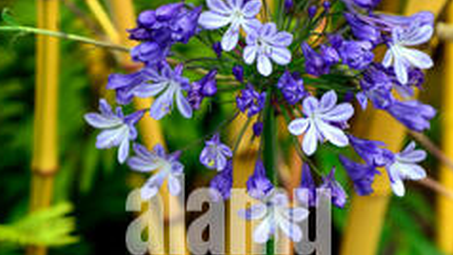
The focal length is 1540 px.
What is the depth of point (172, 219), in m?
0.99
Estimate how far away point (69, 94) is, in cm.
114.9
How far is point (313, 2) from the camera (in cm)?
79.7
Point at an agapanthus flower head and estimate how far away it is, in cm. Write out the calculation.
Location: (276, 77)
Edge pixels: (86, 118), (429, 58)
Span in pixels = sqrt((429 - 86)^2 + (118 - 58)^2) = 348 px
Physical span ≈ 17.7 cm
Distance from the camera = focal length * physical span / span in pixels = 1540 * 17.7 / 348 = 78.3 cm
